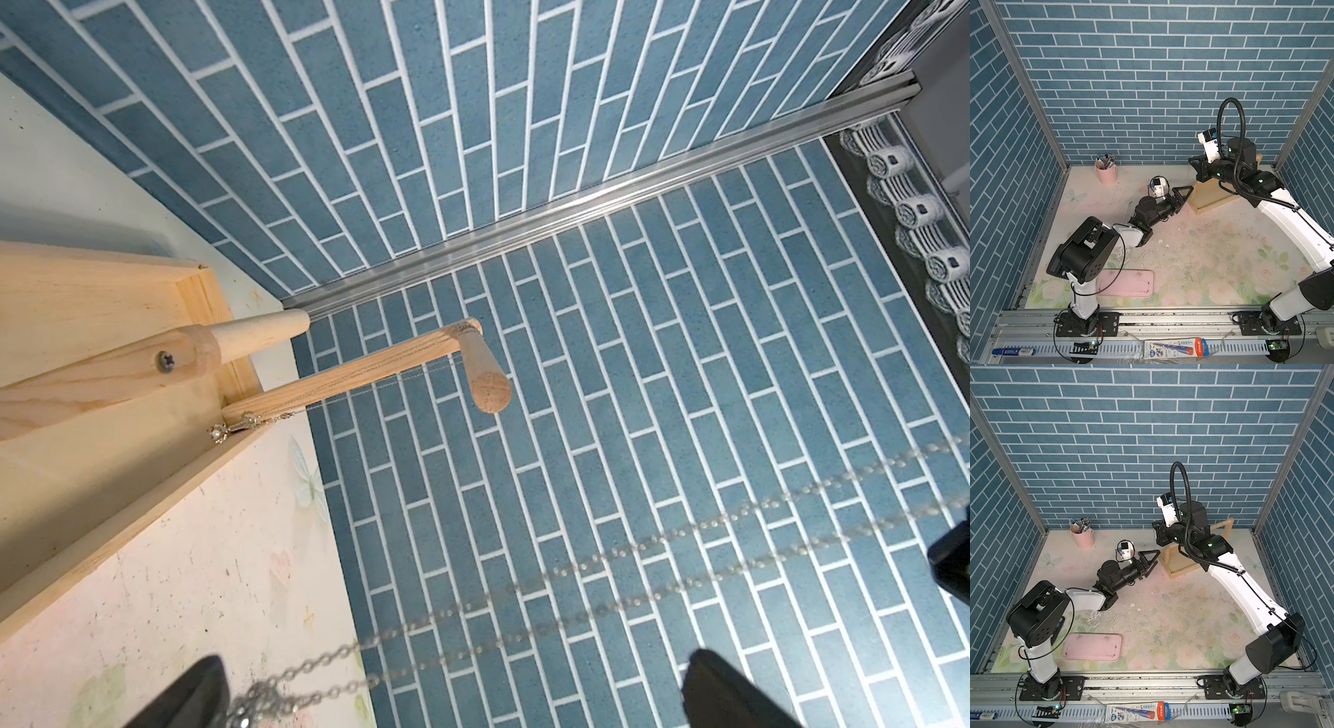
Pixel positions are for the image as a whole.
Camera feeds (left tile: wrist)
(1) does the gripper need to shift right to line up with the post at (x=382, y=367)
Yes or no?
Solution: No
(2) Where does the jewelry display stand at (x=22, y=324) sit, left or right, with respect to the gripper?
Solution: My answer: left.
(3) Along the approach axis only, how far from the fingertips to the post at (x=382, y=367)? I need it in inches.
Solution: The post at (x=382, y=367): 12.0 in.
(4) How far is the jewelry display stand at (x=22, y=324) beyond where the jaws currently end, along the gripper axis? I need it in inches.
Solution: That'd be 7.3 in.
